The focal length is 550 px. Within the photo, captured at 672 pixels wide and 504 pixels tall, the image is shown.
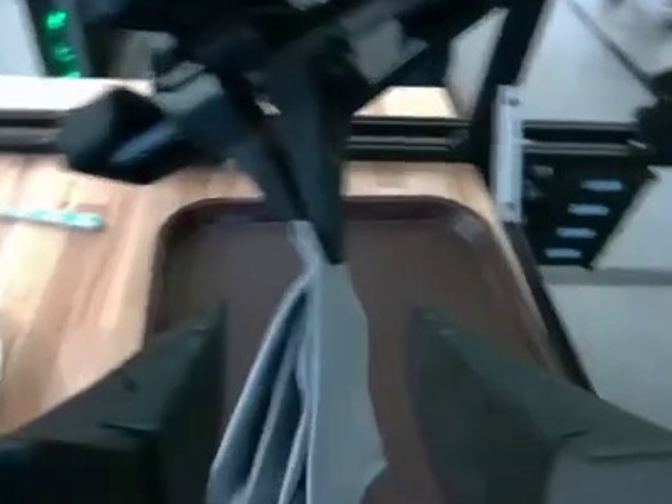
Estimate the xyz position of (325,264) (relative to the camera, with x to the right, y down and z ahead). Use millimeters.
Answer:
(-5, 5, 200)

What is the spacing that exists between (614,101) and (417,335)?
2.82 metres

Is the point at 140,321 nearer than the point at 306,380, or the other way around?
the point at 306,380

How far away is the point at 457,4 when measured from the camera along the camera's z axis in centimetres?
22.2

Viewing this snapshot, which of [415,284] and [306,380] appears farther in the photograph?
[415,284]

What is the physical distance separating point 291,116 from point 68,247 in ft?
1.44

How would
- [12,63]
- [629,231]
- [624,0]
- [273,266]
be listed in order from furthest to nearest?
[624,0]
[12,63]
[629,231]
[273,266]

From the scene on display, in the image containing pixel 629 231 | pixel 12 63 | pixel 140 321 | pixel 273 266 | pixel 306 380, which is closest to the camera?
pixel 306 380

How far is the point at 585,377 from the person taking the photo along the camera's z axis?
1.643ft

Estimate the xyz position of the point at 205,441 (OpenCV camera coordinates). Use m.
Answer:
(-0.020, 0.030, 0.084)

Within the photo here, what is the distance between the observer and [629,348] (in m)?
1.59

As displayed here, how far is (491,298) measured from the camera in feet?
1.83

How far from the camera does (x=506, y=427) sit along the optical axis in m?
0.07

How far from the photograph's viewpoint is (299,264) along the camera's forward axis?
0.56 meters

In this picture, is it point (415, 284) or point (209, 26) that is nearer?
point (209, 26)

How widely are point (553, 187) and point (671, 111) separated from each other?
160 mm

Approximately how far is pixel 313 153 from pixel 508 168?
1.580 ft

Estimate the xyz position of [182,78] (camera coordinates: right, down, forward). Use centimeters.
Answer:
(-6.2, -7.0, 21.0)

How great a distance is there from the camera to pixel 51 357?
0.46 meters

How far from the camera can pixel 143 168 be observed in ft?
0.82

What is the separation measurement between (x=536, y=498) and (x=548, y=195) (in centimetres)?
72.4

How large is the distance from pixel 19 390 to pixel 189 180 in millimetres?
305

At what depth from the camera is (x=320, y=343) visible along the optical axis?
190 mm
